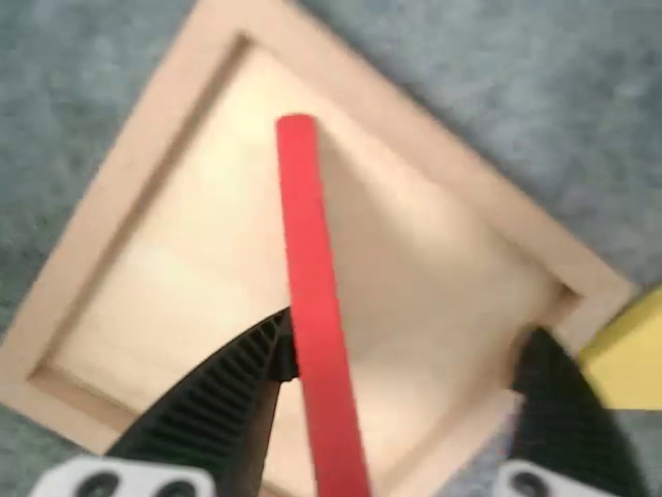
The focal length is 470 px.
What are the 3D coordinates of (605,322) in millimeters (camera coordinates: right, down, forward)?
(68, 19, 120)

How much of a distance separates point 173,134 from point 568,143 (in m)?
0.094

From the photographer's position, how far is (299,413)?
0.439 feet

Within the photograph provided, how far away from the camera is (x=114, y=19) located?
0.105 metres

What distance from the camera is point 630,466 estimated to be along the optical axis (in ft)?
0.255

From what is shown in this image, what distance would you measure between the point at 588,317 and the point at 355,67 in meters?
0.084

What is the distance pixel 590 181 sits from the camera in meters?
0.118

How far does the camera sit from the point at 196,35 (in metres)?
0.098

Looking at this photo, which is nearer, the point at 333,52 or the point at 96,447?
the point at 333,52

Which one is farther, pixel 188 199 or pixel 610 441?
pixel 188 199

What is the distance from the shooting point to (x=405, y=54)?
0.108 metres

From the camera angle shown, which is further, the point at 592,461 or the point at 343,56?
the point at 343,56

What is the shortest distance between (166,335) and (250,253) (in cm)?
3.4

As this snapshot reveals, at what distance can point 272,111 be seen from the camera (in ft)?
0.360

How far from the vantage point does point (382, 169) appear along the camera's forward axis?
0.376 ft

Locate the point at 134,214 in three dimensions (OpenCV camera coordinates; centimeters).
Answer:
(-5.0, -0.8, 11.3)

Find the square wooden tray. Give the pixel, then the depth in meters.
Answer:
(110, 207), 0.109 meters

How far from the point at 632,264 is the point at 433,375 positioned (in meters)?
0.061
